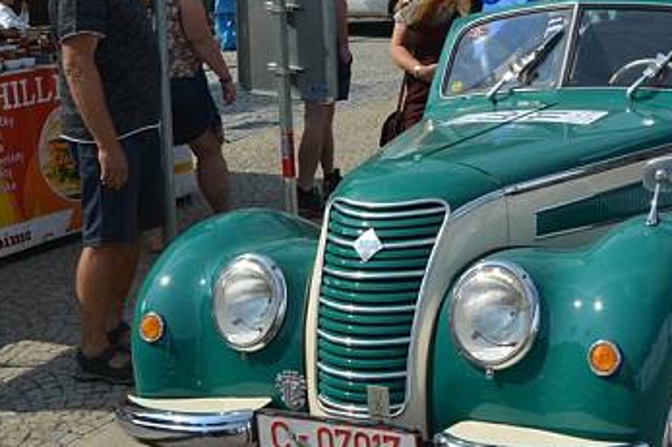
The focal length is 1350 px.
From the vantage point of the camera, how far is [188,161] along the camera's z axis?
8462 millimetres

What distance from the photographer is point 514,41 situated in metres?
5.17

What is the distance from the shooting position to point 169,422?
394cm

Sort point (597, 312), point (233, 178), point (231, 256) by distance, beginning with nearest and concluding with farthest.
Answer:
point (597, 312) < point (231, 256) < point (233, 178)

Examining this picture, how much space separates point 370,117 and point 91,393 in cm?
704

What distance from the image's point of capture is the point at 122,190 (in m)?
5.31

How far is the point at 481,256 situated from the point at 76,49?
2031 mm

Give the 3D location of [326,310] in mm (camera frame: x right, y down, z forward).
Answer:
(-25, 245, 3863)

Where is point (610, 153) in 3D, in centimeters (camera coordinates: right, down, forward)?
(87, -22, 423)

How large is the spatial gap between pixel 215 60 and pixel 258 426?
10.4 ft

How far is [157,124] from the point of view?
221 inches

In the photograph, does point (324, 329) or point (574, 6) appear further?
point (574, 6)

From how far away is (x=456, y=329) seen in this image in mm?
3619

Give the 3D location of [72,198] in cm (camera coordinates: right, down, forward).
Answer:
(-148, -15, 788)

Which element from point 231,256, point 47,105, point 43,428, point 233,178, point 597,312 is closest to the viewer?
point 597,312

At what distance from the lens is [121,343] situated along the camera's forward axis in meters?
5.58

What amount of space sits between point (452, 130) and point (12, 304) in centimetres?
294

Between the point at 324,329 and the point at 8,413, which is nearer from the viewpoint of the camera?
the point at 324,329

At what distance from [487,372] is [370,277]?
433 mm

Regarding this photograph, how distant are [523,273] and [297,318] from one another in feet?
2.39

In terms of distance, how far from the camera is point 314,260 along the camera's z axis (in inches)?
160

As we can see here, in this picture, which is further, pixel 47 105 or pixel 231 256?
pixel 47 105

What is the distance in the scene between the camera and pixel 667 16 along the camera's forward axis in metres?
4.94
